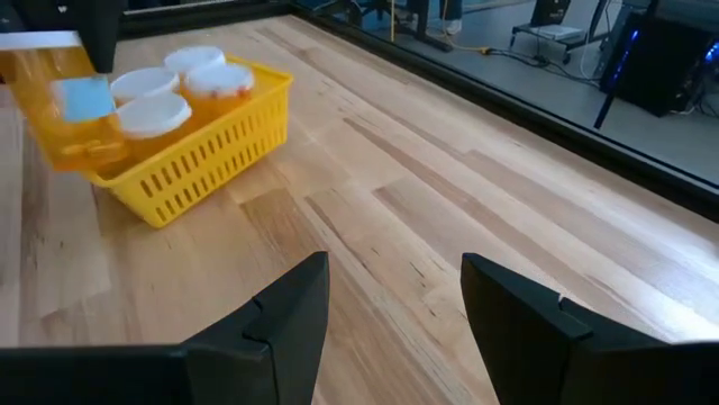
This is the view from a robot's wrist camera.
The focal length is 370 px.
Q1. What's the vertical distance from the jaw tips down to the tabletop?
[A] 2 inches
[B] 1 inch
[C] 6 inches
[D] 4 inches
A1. [D]

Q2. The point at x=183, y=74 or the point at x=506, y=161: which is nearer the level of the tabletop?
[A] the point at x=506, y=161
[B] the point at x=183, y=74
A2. [A]

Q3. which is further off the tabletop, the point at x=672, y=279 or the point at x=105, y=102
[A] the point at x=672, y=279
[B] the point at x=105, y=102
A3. [B]

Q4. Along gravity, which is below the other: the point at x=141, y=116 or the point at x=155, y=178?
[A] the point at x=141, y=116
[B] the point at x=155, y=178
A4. [B]

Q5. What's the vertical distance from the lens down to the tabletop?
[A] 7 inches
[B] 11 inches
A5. [A]

